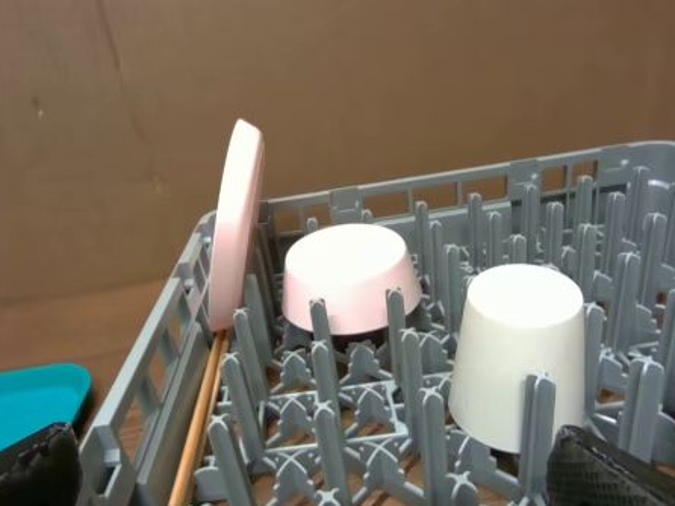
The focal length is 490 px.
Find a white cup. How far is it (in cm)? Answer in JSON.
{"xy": [522, 324], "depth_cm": 23.9}
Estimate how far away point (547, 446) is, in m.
0.248
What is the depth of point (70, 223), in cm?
59.9
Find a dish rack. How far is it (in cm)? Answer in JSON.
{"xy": [660, 220], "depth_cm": 41.6}
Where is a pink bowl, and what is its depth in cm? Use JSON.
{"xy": [348, 262], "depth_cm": 37.8}
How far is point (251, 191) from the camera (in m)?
0.363
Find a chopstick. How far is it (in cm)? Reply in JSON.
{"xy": [192, 452], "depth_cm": 30.2}
